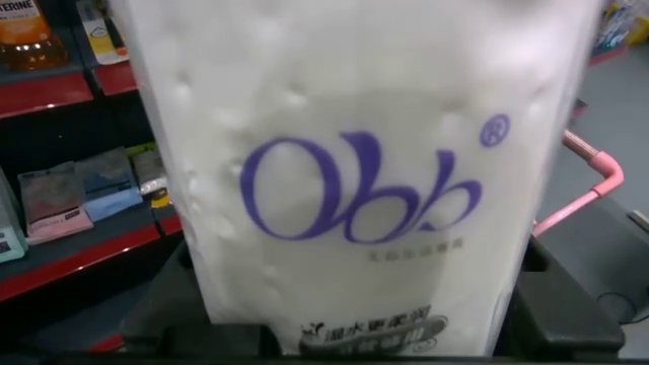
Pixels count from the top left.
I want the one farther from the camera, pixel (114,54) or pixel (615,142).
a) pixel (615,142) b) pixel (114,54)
a
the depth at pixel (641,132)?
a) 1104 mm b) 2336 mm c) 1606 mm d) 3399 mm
b
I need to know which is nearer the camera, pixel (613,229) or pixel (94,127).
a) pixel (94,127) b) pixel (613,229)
a
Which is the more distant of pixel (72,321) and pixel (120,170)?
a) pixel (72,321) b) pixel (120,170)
a
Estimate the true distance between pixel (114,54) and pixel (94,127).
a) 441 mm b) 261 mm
a
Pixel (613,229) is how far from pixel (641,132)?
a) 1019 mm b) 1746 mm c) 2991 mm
a
